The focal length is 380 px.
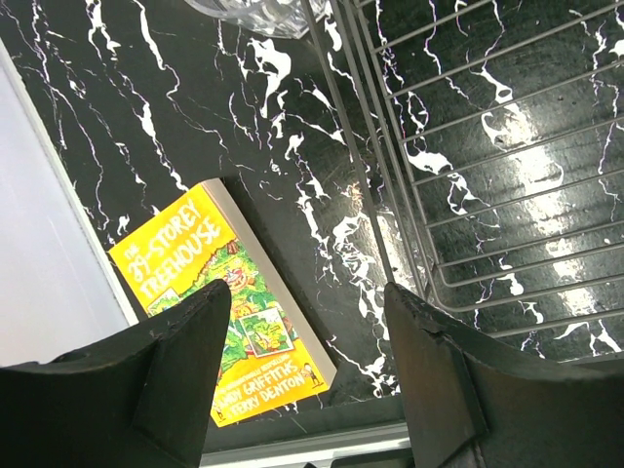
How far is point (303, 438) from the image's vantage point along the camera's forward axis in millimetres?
387

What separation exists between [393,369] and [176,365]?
26.5 centimetres

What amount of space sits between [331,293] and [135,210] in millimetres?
201

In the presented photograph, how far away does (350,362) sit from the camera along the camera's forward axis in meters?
0.331

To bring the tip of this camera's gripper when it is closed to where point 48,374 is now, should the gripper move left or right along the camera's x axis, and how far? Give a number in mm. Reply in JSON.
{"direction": "left", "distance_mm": 30}

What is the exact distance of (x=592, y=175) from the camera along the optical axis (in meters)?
0.247

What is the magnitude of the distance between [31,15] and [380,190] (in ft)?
1.149

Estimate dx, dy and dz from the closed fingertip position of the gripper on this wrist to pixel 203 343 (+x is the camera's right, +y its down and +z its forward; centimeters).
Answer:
(-3.0, 1.2, -3.8)

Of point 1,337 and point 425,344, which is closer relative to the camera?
point 425,344

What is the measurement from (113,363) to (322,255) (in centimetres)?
25.3

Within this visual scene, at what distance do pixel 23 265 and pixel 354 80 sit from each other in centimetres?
35.8

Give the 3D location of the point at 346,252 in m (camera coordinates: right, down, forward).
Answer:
(0.027, 0.012, 0.308)

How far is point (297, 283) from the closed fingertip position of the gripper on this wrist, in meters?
0.179

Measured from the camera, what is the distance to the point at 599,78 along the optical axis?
234 mm

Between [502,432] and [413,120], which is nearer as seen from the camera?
[502,432]

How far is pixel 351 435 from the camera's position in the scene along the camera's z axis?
0.366m

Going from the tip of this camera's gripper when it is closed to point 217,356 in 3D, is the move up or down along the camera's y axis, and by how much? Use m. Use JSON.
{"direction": "down", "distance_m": 0.021}

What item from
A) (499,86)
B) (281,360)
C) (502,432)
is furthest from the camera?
(281,360)

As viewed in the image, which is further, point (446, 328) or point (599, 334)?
point (599, 334)

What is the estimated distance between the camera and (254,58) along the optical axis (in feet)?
0.958

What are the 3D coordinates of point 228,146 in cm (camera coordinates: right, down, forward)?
(-7.0, -7.5, 31.5)

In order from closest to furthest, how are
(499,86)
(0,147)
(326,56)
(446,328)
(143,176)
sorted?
(446,328) → (499,86) → (326,56) → (143,176) → (0,147)

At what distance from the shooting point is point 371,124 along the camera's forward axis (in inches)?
10.98

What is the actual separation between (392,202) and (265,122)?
0.387 feet

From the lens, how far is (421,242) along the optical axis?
0.289 metres

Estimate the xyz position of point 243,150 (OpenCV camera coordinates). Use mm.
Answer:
(-58, -72, 313)

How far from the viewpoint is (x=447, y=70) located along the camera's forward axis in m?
0.257
